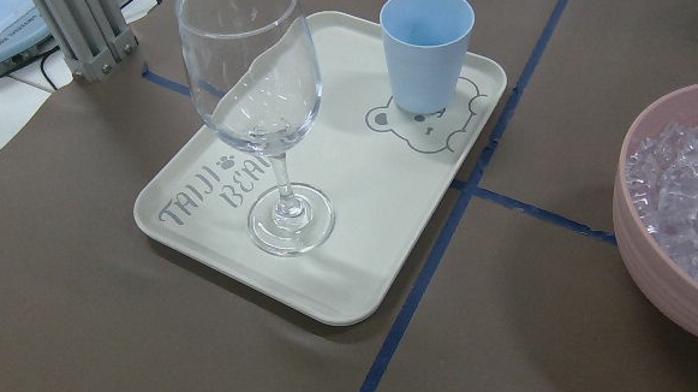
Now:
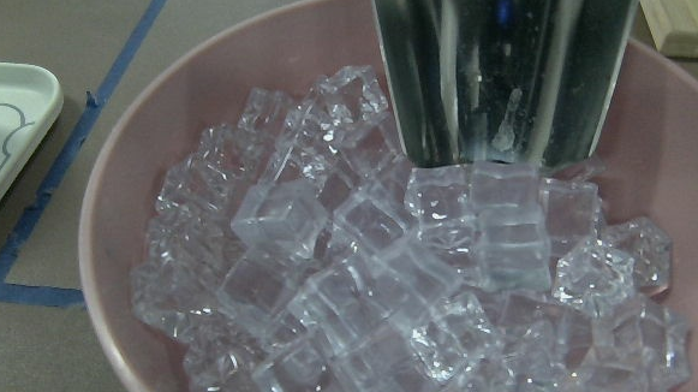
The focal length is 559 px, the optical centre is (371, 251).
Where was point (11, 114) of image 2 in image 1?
[470, 86]
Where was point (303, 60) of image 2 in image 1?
out of view
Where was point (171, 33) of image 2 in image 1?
[562, 49]
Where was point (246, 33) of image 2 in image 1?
[684, 93]
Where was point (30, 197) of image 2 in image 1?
[486, 141]
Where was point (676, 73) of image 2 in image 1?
out of view
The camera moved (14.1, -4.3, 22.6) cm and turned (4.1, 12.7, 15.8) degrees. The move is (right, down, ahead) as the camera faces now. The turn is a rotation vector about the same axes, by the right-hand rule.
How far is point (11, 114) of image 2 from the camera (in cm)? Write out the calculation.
Match in image 1: (470, 86)
Lens distortion: small
Corrected for the turn = (470, 86) rotated by (-4.1, -12.7, -15.8) degrees = (304, 126)
Parallax in x = 304 - 11 = 293 px
Pixels from centre = 304 - 371 = -67 px
Depth = (focal length * move right - pixels from centre * move ahead) / parallax = (559 * 14.1 - (-67) * 22.6) / 293 = (7881.9 - (-1514.2)) / 293 = 9396.1 / 293 = 32.1 cm
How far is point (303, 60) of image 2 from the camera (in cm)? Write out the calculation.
Match in image 1: out of view, so can't triangulate
Depth ~ 22.6 cm
